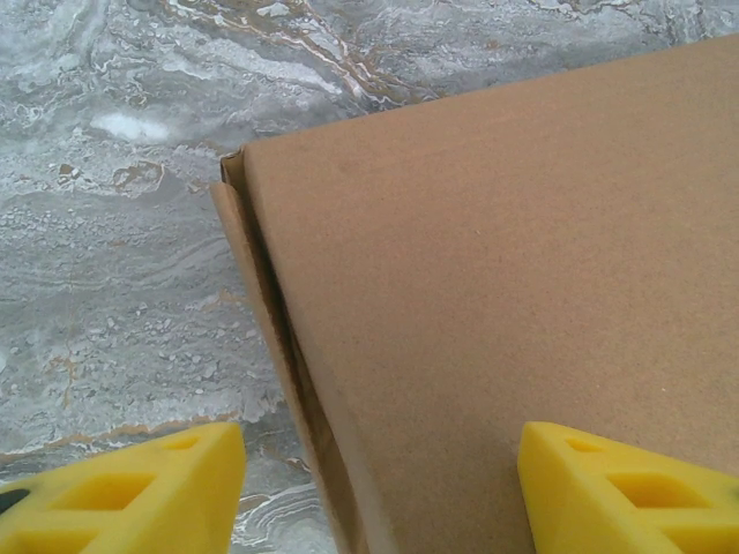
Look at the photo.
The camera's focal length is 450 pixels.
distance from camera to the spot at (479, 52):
10 inches.
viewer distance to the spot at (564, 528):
3 inches.
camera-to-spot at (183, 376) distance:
7 inches.
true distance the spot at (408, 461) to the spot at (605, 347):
2 inches.
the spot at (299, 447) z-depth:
7 inches.
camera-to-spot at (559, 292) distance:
5 inches.
